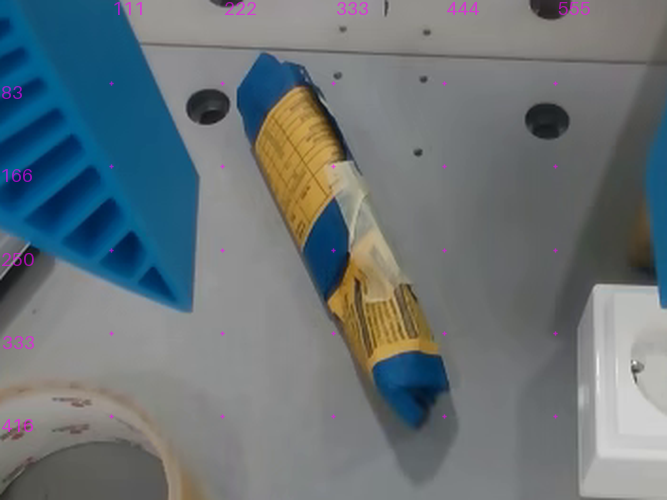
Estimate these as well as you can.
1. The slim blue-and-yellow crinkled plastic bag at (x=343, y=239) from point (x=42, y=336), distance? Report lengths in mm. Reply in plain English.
The segment joining the slim blue-and-yellow crinkled plastic bag at (x=343, y=239) and point (x=42, y=336) has a length of 121 mm.
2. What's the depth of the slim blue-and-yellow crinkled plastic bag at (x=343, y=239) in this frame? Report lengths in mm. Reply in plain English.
The camera sees the slim blue-and-yellow crinkled plastic bag at (x=343, y=239) at a depth of 413 mm.
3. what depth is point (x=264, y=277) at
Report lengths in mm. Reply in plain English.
From the viewpoint of this photo, point (x=264, y=277) is 443 mm away.
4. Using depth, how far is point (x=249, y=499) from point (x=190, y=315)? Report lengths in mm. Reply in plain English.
The Euclidean distance from point (x=249, y=499) to point (x=190, y=315) measures 76 mm.
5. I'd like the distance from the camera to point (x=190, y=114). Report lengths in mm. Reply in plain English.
Point (x=190, y=114) has a depth from the camera of 480 mm.
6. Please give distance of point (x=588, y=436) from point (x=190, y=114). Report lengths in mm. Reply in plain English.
The segment joining point (x=588, y=436) and point (x=190, y=114) has a length of 214 mm.
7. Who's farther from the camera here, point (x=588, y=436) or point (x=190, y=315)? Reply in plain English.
Looking at point (x=588, y=436) and point (x=190, y=315), the one further back is point (x=190, y=315).
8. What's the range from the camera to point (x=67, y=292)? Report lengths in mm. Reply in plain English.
Point (x=67, y=292) is at a depth of 448 mm.
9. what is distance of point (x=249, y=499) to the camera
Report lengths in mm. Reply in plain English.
The image puts point (x=249, y=499) at a depth of 403 mm.
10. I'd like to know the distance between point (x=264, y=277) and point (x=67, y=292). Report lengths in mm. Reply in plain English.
The straight-line distance between point (x=264, y=277) and point (x=67, y=292) is 75 mm.
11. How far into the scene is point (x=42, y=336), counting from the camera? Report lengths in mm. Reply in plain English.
Point (x=42, y=336) has a depth from the camera of 441 mm.
